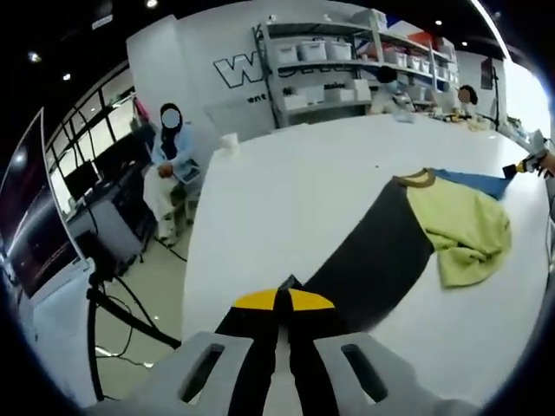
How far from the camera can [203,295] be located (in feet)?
0.796

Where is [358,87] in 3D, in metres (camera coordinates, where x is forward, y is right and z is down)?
(1.870, 1.013, -1.557)

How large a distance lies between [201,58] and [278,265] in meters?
2.635

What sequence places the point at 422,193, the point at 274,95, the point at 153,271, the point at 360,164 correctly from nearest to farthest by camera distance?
the point at 422,193 → the point at 360,164 → the point at 153,271 → the point at 274,95

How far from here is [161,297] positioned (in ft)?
3.481

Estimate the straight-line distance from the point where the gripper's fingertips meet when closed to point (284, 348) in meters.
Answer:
0.118

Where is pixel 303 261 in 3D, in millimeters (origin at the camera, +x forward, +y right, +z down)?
(264, 33, 80)

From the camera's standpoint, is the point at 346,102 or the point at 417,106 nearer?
the point at 346,102

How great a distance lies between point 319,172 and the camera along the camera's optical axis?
0.468 m

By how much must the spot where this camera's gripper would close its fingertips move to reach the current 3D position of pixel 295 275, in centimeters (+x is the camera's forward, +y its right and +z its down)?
(12.3, 2.3, 4.5)

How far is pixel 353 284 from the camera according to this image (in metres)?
0.212

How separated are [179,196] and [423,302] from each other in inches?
75.06

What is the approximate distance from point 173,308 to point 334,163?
4.314 feet

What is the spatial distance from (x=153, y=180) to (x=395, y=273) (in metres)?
1.654

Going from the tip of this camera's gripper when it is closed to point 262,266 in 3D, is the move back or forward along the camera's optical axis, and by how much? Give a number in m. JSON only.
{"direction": "forward", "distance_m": 0.146}

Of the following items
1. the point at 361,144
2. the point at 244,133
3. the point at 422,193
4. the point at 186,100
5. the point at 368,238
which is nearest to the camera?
the point at 368,238

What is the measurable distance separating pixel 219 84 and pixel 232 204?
2.289 metres

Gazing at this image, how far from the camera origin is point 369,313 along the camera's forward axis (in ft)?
0.574

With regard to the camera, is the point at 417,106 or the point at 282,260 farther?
the point at 417,106

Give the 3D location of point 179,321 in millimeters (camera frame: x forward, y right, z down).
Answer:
(903, -661, 745)

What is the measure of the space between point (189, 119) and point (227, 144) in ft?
5.876

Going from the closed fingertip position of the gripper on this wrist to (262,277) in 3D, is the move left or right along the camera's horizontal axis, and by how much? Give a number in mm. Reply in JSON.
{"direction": "left", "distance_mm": 24}

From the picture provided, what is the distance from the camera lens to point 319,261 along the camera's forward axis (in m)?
0.257

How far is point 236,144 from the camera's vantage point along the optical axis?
0.734 metres

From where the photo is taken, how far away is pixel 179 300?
3.399 feet

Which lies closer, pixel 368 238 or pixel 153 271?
pixel 368 238

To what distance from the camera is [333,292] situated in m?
0.211
